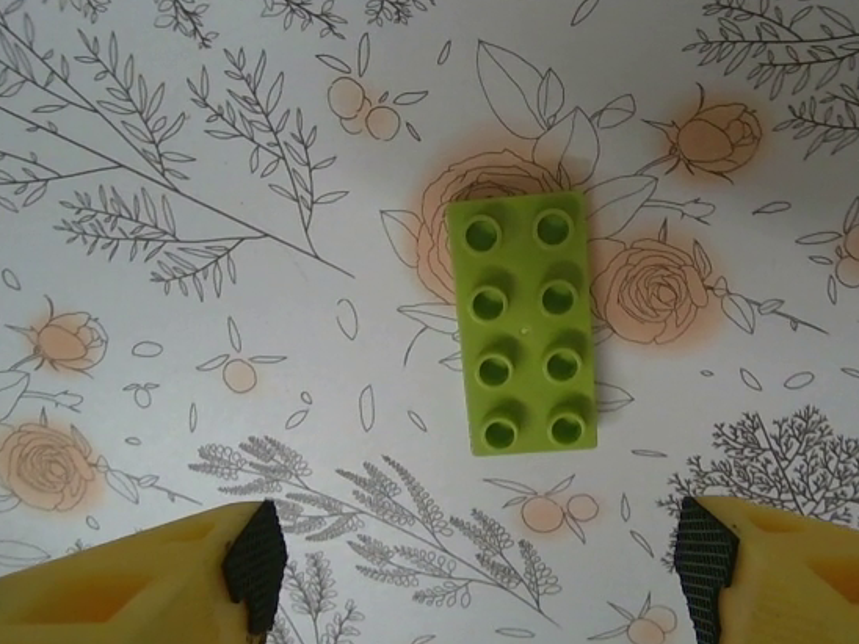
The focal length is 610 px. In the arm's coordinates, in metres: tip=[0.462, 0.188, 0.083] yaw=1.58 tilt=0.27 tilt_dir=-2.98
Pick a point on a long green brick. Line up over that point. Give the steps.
Long green brick: at (524, 325)
Going straight down, the gripper lands at: (486, 399)
Error right in the picture ≈ 0.009 m
Error up in the picture ≈ 0.019 m
Picture right, in the arm's axes = (cos(yaw), sin(yaw)) = (cos(1.58), sin(1.58)) = (-0.009, 1.000)
Picture up, in the arm's axes = (-sin(yaw), cos(yaw)) = (-1.000, -0.009)
Move = error right × picture right + error up × picture up = 0.009 × (-0.009, 1.000) + 0.019 × (-1.000, -0.009) = (-0.019, 0.009) m
New position = tip + move = (0.462, 0.188) + (-0.019, 0.009) = (0.443, 0.197) m
Length of the move = √((-0.019)² + 0.009²) = 0.021 m
Lined up already (within 0.02 m)? 0.021 ≥ 0.02, so no
